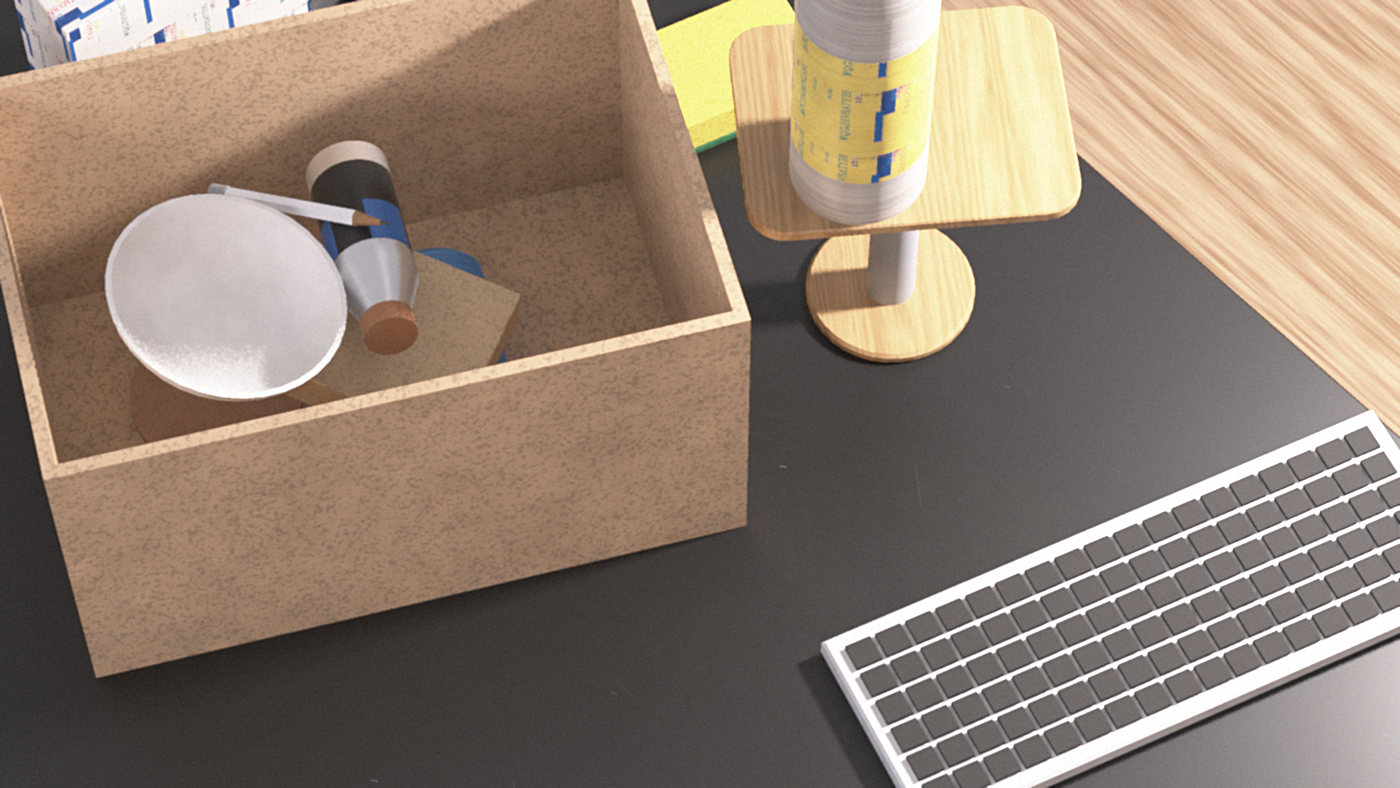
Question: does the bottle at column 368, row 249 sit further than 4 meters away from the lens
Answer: No

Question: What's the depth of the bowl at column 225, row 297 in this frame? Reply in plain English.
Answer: Estimated at 2.27 meters.

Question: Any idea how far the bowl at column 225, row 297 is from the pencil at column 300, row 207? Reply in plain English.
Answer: Straight line: 0.07 meters.

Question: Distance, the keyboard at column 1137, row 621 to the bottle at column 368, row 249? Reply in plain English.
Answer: Best guess: 0.48 meters.

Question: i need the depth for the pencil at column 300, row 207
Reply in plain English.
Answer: The camera is 2.28 meters from the pencil at column 300, row 207.

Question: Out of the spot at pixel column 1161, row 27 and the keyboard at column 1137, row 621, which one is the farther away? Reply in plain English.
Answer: Probably the spot at pixel column 1161, row 27.

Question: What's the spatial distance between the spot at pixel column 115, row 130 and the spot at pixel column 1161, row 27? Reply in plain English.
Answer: Straight line: 1.26 meters.

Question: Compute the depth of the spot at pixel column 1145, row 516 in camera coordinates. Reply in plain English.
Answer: Approximately 2.36 meters.

